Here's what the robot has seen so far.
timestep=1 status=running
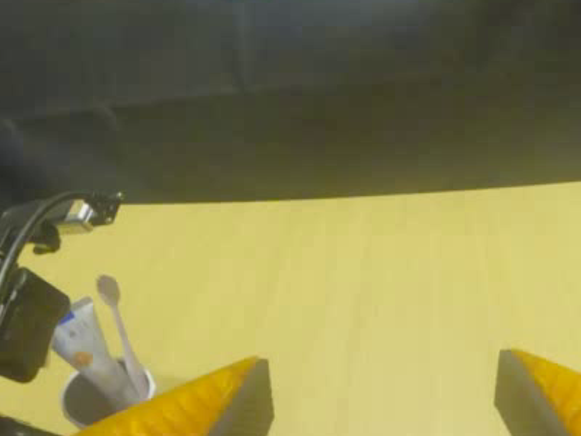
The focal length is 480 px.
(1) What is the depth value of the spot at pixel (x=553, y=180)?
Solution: ~0.627 meters
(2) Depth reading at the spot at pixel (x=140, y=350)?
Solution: ~0.464 meters
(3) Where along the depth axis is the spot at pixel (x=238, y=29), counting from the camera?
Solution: ~0.655 meters
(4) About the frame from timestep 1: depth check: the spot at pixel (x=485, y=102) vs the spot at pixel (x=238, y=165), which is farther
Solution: the spot at pixel (x=238, y=165)
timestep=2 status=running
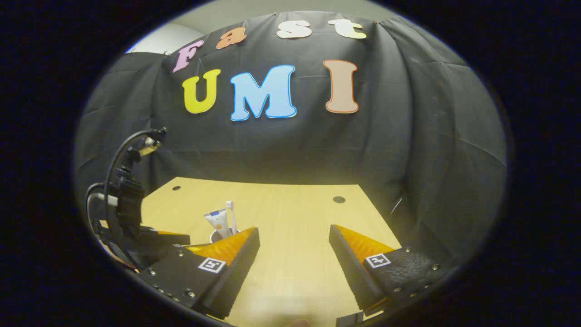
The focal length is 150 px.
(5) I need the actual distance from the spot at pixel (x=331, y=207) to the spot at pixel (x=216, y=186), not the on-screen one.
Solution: ~0.576 meters
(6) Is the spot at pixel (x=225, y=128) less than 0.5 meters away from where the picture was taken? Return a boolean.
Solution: false
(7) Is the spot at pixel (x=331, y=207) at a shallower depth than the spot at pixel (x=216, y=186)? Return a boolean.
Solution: true
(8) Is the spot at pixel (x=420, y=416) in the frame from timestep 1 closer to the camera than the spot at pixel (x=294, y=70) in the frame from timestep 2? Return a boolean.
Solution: true
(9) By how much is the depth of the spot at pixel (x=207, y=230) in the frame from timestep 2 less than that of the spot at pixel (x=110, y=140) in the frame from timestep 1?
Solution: 0.476 meters
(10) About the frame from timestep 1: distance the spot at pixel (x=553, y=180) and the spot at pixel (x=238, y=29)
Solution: ~0.554 meters
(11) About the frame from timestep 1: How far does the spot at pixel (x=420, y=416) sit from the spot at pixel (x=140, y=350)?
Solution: ~0.291 meters
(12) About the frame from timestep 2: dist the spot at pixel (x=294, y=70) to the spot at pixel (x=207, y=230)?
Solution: ~0.825 meters
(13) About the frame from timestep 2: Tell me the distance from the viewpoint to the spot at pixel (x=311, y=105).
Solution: ~0.603 meters
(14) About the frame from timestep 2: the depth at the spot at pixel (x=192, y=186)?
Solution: ~0.665 meters
